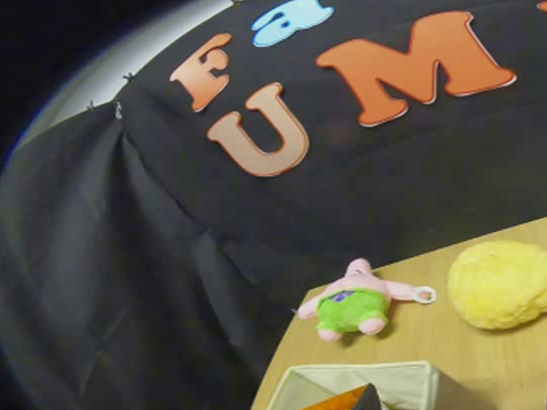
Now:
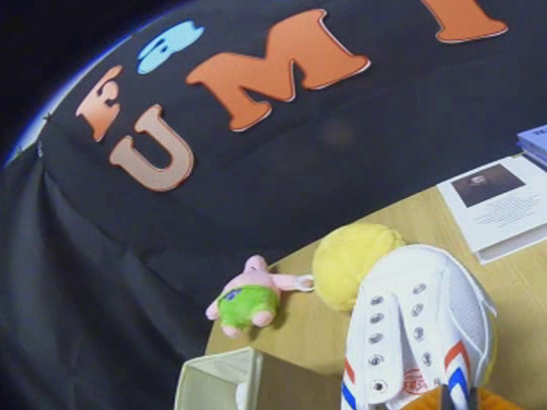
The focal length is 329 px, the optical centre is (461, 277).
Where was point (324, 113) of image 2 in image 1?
[460, 121]
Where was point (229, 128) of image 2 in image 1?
[358, 121]
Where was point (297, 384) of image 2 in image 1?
[459, 403]
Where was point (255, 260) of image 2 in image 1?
[360, 263]
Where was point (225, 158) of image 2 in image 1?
[342, 152]
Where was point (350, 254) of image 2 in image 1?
[513, 272]
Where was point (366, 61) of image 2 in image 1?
[512, 76]
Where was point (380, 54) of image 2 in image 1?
[524, 70]
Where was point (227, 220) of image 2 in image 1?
[329, 217]
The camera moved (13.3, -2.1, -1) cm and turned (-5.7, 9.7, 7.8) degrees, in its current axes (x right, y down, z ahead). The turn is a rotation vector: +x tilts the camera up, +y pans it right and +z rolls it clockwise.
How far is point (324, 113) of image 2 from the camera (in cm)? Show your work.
In image 1: (460, 121)
Lens distortion: too large to triangulate
Estimated depth: about 58.3 cm
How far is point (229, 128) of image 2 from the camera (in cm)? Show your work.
In image 1: (358, 121)
Lens distortion: too large to triangulate
Estimated depth: about 53.5 cm
